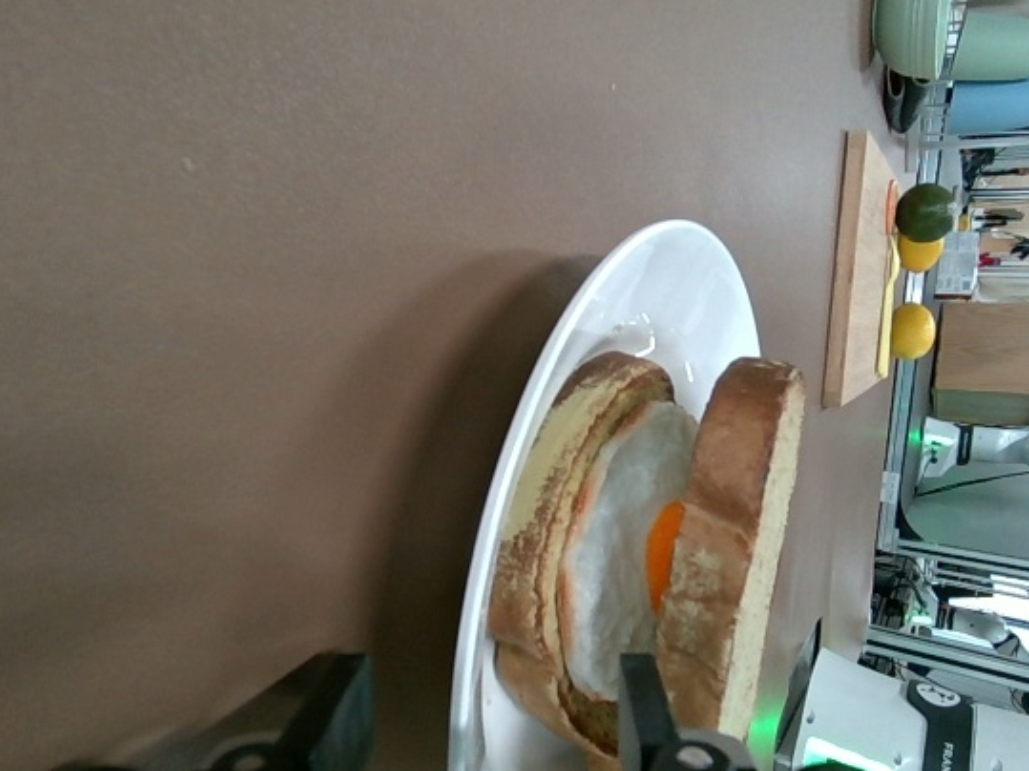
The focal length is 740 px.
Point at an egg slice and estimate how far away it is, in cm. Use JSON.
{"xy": [638, 474], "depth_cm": 21.1}
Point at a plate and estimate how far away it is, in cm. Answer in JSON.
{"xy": [669, 302], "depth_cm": 24.0}
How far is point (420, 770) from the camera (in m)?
0.186
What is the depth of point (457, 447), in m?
0.186
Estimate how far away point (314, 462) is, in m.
0.145
